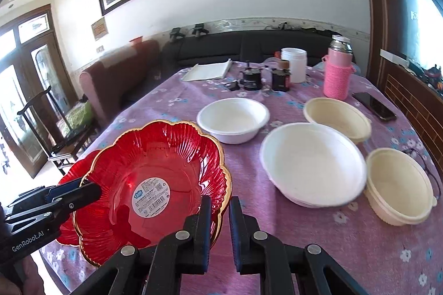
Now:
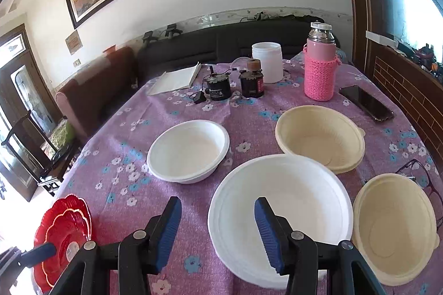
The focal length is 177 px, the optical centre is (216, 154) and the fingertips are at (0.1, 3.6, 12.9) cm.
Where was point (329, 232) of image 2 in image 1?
[347, 178]
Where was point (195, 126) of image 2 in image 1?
[238, 101]
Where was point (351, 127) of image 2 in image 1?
[361, 117]
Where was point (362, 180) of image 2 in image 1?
[368, 153]
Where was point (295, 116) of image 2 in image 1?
[318, 104]
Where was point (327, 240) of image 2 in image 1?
[347, 185]
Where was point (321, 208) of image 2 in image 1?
[340, 162]
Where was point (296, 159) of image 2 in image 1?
[322, 127]
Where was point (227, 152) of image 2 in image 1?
[266, 123]
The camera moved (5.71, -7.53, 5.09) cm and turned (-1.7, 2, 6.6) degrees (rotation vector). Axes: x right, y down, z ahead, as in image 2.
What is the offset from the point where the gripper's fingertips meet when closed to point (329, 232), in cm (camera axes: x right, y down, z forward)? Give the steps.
Match in image 1: (347, 178)
Lens distortion: too large to triangulate
Depth by eye ≈ 15.0 cm
Right of the camera ≈ 12.2 cm
Down from the camera ≈ 8.5 cm
Offset = (right, down, depth) - fingertips = (12.2, 8.5, 15.0) - (0.1, 3.6, 12.9) = (12.1, 4.9, 2.1) cm
Between the fingers? no
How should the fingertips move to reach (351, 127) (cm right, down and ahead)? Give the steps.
Match in image 1: (361, 117)
Lens distortion: too large to triangulate
Depth by eye ≈ 22.7 cm
Right of the camera ≈ 22.2 cm
Down from the camera ≈ -4.5 cm
Offset = (right, down, depth) - fingertips = (22.2, -4.5, 22.7) - (0.1, 3.6, 12.9) = (22.1, -8.1, 9.8) cm
Between the fingers? no
